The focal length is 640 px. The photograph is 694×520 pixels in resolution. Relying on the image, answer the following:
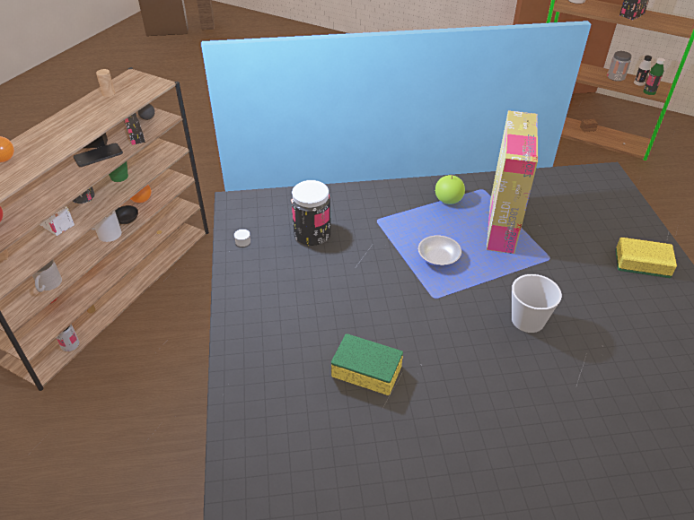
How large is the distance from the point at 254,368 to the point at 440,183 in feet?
1.88

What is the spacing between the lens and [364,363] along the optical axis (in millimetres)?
1037

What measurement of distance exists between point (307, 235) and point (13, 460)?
124.4 centimetres

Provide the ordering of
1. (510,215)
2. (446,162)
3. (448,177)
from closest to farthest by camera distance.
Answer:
(510,215)
(448,177)
(446,162)

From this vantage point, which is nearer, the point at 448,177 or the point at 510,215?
the point at 510,215

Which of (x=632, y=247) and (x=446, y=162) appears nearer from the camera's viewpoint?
(x=632, y=247)

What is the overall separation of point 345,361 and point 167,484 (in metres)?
1.04

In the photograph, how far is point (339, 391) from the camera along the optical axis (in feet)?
3.43

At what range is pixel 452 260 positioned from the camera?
4.121ft

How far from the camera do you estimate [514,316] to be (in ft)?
3.71

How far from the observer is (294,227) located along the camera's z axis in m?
1.29

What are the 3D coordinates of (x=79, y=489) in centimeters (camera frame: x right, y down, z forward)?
(-75.0, 64.6, 180.3)

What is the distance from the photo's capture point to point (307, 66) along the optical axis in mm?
1586

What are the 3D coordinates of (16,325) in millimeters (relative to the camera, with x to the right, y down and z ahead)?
(-969, 191, 1886)

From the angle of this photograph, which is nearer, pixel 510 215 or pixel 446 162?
pixel 510 215

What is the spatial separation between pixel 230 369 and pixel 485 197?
0.68 m

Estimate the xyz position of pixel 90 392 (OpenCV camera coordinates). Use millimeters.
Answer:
(-814, 420, 2038)

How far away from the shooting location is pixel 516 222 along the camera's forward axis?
122.5 cm

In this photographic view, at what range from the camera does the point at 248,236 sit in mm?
1289

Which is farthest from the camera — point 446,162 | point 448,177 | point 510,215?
point 446,162

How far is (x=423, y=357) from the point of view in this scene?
109.5cm

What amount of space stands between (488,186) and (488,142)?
0.41 meters

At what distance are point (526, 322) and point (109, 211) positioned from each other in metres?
1.45
